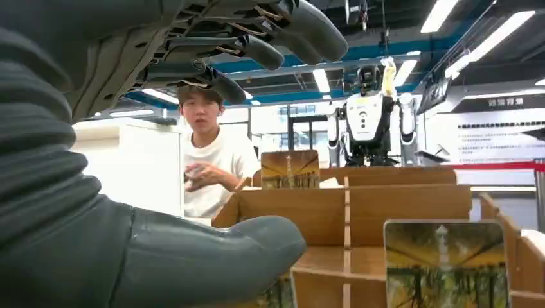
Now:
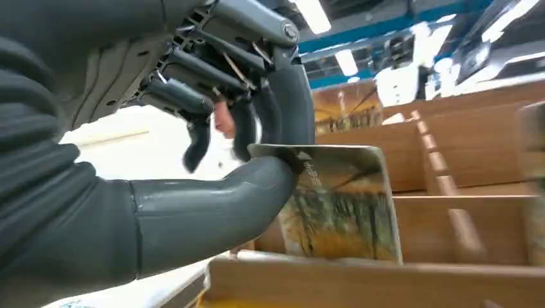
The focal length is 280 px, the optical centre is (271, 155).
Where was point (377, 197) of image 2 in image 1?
[279, 281]
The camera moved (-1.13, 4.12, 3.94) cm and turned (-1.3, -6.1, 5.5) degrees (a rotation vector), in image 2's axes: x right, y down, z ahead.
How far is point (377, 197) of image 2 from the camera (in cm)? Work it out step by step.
Same point in image 1: (279, 281)
Lens distortion: small
With the camera's turn undone = (279, 281) rotated by (1.3, 6.1, -5.5) degrees = (321, 272)
Shift in y = 272 - 197 = 75 px
Pixels from centre = 272 - 155 = 117 px
Depth = (focal length * move down - pixels from centre * move ahead) / shift = (280 * 4.12 - 117 * 3.94) / 75 = (1153.6 - 460.98) / 75 = 692.62 / 75 = 9.2 cm
